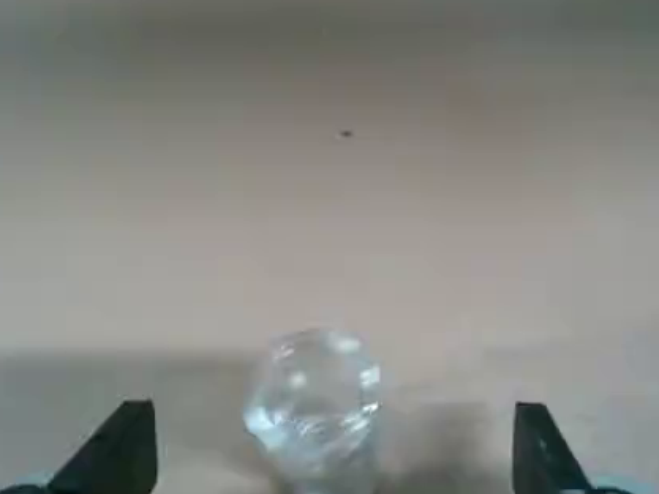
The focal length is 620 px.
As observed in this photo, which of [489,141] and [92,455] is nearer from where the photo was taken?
[92,455]

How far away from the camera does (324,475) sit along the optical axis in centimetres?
17.4

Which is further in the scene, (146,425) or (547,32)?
(547,32)

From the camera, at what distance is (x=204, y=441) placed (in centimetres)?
18.5

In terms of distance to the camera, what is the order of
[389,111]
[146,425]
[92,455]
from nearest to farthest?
[92,455], [146,425], [389,111]

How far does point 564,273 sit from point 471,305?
0.113 ft

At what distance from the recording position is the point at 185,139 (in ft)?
0.807

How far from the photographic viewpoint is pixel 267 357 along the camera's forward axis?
196 mm

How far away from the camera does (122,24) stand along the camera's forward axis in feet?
0.937

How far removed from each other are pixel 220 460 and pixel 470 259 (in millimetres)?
101

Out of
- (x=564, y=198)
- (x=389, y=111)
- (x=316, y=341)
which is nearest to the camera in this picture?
(x=316, y=341)

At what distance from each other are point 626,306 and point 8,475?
0.195m

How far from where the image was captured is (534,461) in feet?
0.385

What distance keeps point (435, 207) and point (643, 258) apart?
0.242 ft

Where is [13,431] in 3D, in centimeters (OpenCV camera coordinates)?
(-9.4, 5.5, 19.2)

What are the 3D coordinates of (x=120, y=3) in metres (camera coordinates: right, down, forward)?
(-0.099, -0.117, 0.293)

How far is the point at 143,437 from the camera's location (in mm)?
137

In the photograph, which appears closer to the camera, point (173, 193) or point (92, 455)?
point (92, 455)

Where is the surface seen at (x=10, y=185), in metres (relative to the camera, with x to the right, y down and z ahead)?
(-0.122, -0.024, 0.241)

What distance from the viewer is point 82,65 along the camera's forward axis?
0.895 ft

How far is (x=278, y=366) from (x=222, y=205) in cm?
6.8

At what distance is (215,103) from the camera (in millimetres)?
255

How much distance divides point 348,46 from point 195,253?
0.116 metres
